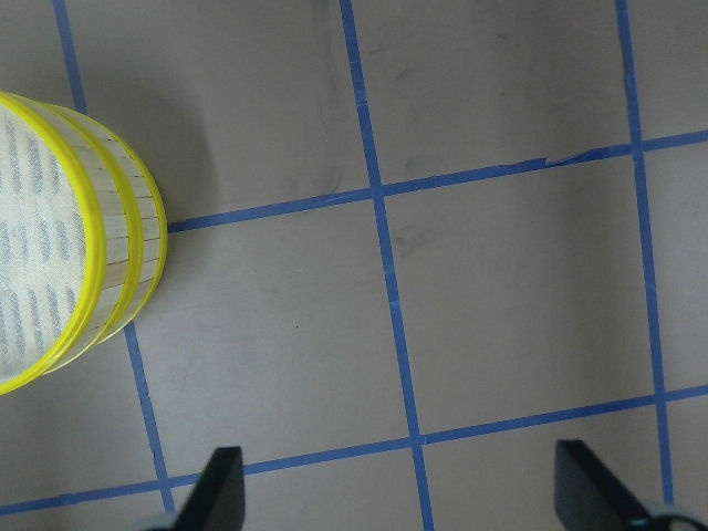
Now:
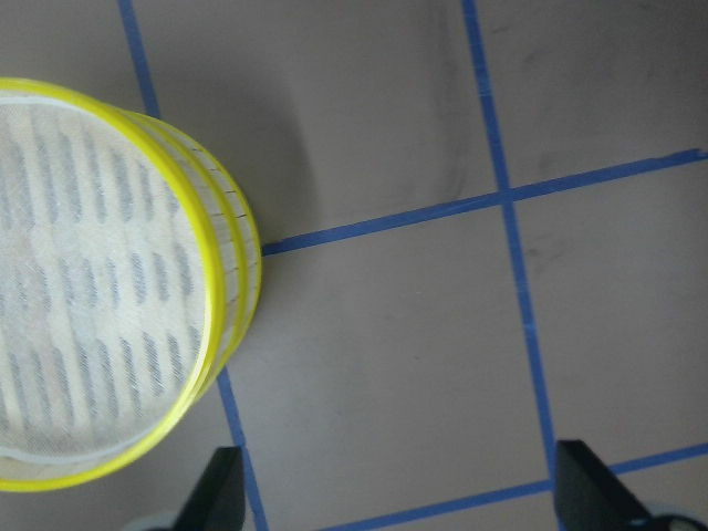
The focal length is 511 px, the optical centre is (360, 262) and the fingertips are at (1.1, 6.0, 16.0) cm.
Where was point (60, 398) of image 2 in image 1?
out of view
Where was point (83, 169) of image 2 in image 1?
[4, 150]
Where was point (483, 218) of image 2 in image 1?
[357, 209]
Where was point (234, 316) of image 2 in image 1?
[122, 277]
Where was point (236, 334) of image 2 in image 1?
[128, 293]
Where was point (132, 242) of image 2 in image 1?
[40, 211]
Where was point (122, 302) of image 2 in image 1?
[30, 259]
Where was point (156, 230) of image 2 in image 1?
[60, 202]
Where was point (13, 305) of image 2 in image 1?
out of view
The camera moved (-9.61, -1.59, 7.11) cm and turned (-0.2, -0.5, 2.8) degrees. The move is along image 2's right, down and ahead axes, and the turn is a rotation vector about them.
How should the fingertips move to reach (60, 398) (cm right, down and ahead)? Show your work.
Same point in image 1: out of view, so can't triangulate
Depth by eye: about 31.4 cm
Right of the camera = (x - centre x) * depth / focal length = (60 - 360) * 31.4 / 511 = -18.4 cm
Down from the camera = (y - centre y) * depth / focal length = (398 - 262) * 31.4 / 511 = 8.4 cm
Offset = (right, down, depth) - fingertips = (-18.4, 8.4, 31.4) - (1.1, 6.0, 16.0) = (-19.5, 2.4, 15.4) cm
Between the fingers? no
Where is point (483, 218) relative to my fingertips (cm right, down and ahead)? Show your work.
Same point in image 1: (357, 209)
Lens distortion: small
Without the rotation = (357, 209) rotated by (0.2, 0.5, -2.8) degrees = (359, 207)
Disparity in x = 359 - 483 = -124 px
Pixels from centre = 359 - 360 = -1 px
Depth = (focal length * move right - pixels from centre * move ahead) / disparity = (511 * (-9.61) - (-1) * 7.11) / (-124) = (-4910.71 - (-7.11)) / (-124) = -4903.6 / (-124) = 39.5 cm
Right of the camera = (x - centre x) * depth / focal length = (483 - 360) * 39.5 / 511 = 9.5 cm
Down from the camera = (y - centre y) * depth / focal length = (218 - 262) * 39.5 / 511 = -3.4 cm
Offset = (right, down, depth) - fingertips = (9.5, -3.4, 39.5) - (1.1, 6.0, 16.0) = (8.4, -9.4, 23.5) cm
Between the fingers? no
